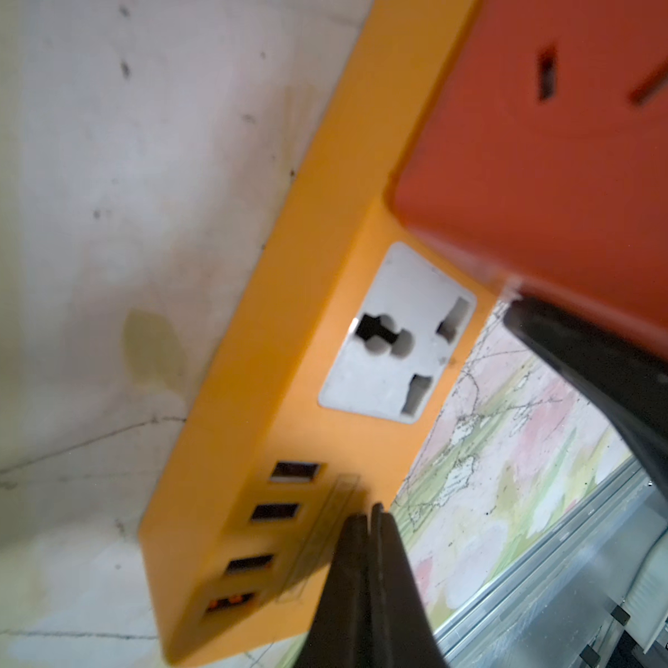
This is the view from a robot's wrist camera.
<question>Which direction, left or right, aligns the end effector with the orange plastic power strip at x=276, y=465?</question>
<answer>left</answer>
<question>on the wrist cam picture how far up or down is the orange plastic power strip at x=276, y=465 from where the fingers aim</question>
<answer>up 32 millimeters</answer>
